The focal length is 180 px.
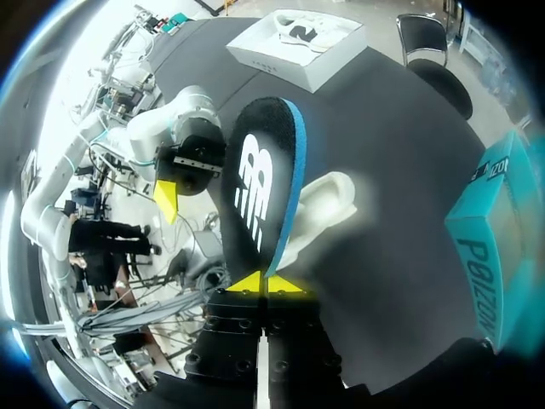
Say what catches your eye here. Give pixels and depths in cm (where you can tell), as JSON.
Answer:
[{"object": "insole", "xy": [261, 183]}, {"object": "shoe", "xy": [329, 200], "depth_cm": 28.7}]

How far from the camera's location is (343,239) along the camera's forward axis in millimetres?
343

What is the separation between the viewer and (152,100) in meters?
2.212

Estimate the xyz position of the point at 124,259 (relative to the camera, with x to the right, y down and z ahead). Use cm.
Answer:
(-161.3, 59.8, 150.9)

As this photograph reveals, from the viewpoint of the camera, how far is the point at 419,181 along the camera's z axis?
27.5 cm

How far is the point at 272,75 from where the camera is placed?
45.7 cm

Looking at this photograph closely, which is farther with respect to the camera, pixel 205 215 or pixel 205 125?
pixel 205 215

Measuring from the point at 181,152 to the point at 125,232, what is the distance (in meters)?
2.191

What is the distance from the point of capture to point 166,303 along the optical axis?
75.7cm

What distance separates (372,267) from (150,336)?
3.939 feet

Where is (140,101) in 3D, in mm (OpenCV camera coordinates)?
(-2102, -1751, 2071)

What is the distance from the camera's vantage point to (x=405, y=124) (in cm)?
28.9

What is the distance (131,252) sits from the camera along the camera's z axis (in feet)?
5.256

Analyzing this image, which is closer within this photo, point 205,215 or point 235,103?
point 235,103

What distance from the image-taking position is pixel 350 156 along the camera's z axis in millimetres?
349

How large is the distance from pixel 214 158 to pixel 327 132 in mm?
274

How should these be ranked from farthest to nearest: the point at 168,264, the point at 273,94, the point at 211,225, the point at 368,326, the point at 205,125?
the point at 168,264
the point at 211,225
the point at 273,94
the point at 368,326
the point at 205,125

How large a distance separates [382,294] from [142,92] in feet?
11.944
